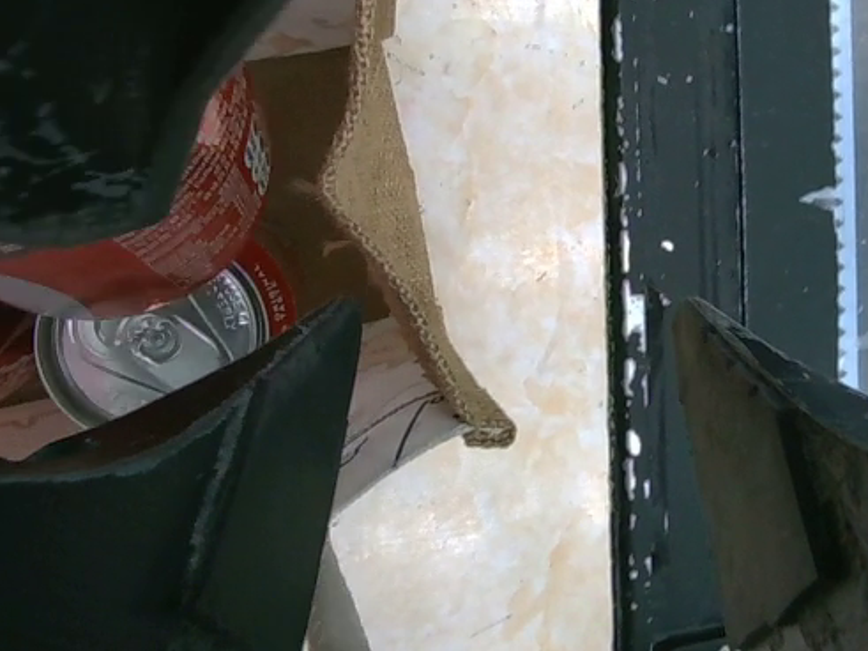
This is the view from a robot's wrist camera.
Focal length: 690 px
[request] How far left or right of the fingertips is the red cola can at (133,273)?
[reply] Left: 6.3 cm
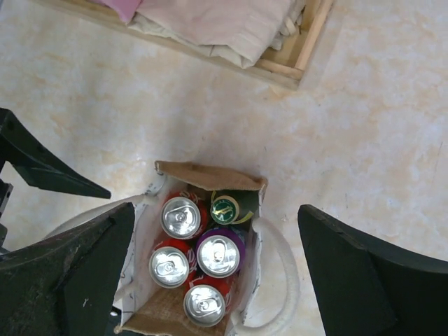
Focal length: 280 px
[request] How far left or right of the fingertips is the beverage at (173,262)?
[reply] Left: 6.1 cm
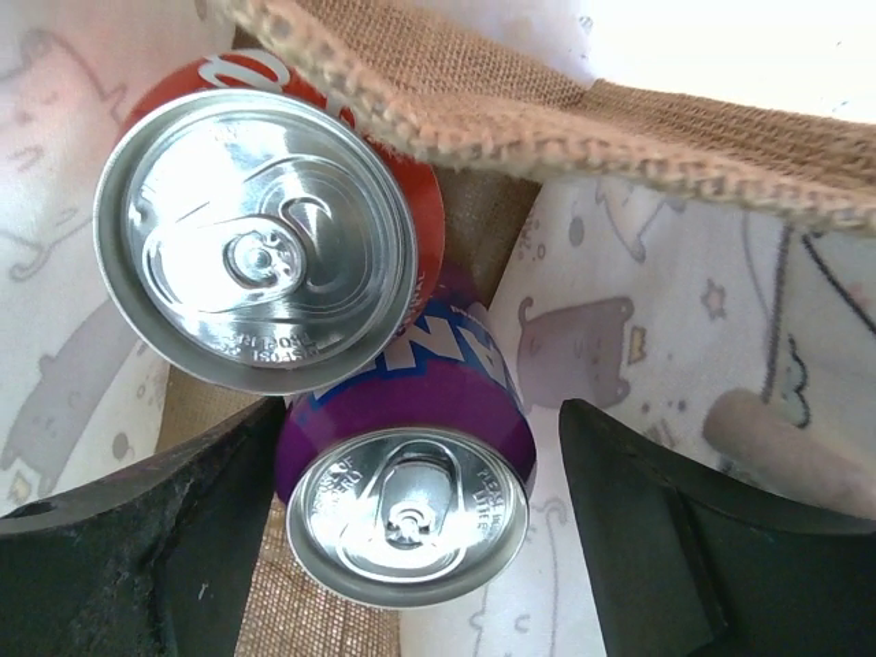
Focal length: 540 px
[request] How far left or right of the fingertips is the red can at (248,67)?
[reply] Left: 2.7 cm
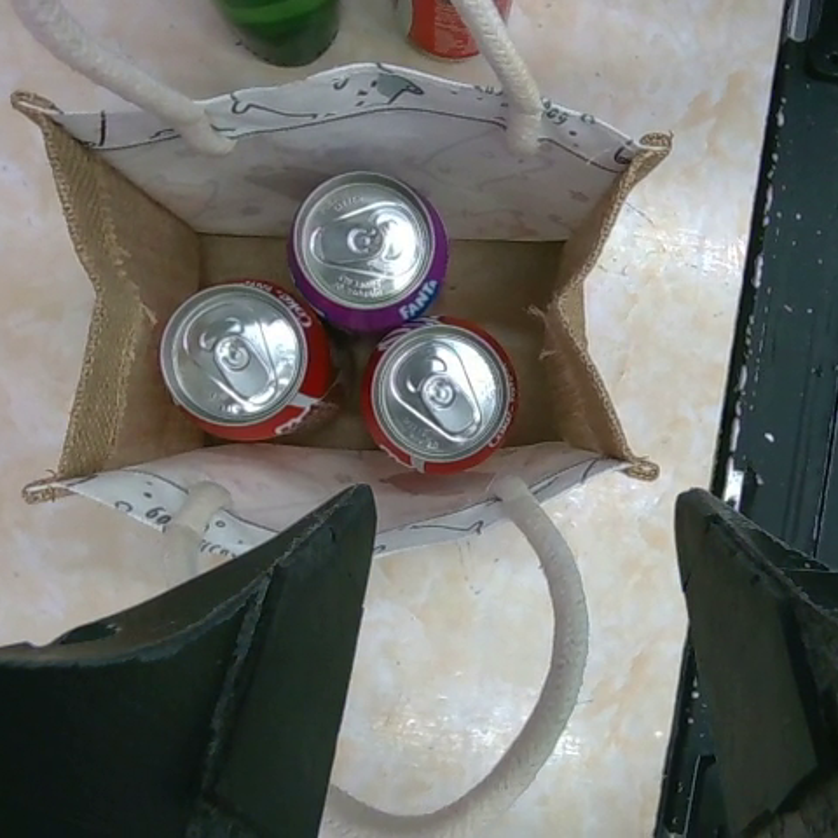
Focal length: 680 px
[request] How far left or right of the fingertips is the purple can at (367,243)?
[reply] Left: 6.2 cm
